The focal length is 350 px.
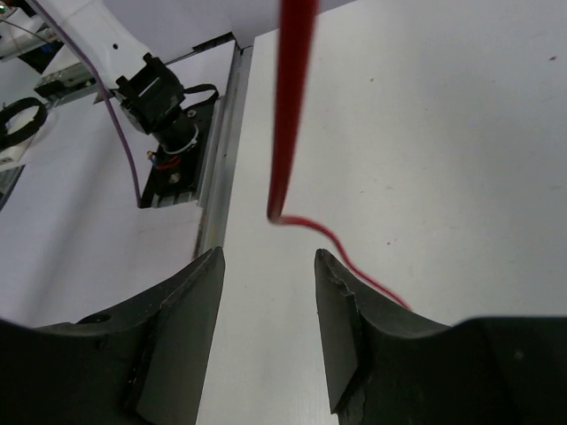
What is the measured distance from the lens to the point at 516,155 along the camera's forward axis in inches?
13.84

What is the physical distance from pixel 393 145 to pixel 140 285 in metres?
0.360

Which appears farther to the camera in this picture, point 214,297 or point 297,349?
point 297,349

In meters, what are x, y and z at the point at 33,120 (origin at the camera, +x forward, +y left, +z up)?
(0.816, 0.596, 0.231)

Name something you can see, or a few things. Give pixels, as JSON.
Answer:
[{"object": "blurred red strand", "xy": [291, 88]}]

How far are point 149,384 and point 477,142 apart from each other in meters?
0.408

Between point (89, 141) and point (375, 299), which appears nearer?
point (375, 299)

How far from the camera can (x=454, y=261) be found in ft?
1.035

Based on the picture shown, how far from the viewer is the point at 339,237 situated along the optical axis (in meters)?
0.374

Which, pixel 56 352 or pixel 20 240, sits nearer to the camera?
pixel 56 352

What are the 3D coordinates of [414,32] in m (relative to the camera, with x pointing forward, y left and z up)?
(0.527, -0.200, 0.285)

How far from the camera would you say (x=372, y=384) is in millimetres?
64

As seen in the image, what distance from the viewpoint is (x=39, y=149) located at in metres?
0.798

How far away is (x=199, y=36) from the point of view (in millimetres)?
742

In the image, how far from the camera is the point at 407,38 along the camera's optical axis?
524mm

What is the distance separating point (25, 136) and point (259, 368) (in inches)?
33.01

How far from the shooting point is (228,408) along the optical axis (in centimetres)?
31.6

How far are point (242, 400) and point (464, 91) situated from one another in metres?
0.430
